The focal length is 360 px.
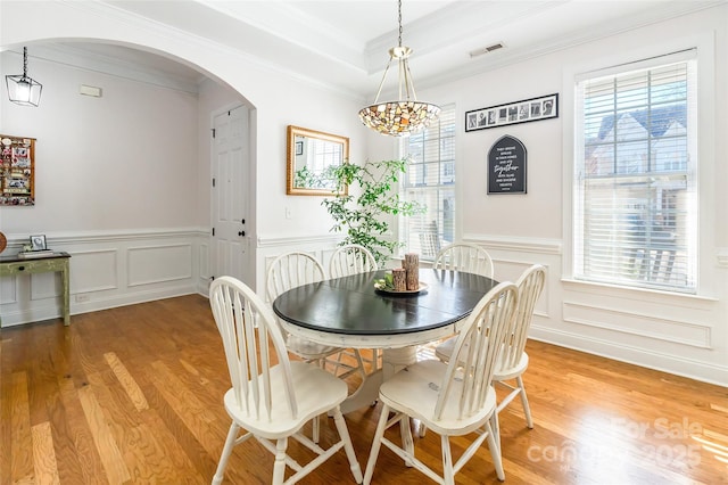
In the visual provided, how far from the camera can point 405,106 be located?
82.8 inches

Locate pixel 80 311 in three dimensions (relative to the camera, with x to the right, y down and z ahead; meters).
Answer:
(-3.33, 0.81, 4.19)

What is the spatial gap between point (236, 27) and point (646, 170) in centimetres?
349

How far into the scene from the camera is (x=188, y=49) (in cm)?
303

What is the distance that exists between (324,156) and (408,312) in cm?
298

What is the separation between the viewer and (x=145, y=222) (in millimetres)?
4730

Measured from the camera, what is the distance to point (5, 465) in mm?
1727

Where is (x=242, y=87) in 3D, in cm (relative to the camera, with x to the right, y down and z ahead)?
(-118, -151, 346)

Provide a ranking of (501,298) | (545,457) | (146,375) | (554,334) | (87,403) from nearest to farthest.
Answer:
(501,298)
(545,457)
(87,403)
(146,375)
(554,334)

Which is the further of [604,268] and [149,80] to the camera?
[149,80]

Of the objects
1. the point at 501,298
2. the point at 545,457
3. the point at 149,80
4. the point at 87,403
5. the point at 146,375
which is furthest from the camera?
the point at 149,80

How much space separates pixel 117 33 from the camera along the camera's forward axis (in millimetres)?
2654

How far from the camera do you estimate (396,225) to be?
4.57 metres

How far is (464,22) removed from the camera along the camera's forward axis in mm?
3111

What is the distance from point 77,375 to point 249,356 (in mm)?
2260

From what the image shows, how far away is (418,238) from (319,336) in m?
3.04

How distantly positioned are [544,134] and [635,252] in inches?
49.8

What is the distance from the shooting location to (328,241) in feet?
14.3

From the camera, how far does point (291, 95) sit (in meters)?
3.91

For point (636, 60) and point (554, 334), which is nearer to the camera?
point (636, 60)

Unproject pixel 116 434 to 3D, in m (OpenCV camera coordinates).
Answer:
(-1.37, 1.06, 1.98)

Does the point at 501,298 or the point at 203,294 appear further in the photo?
the point at 203,294

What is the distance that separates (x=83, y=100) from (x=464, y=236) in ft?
15.2
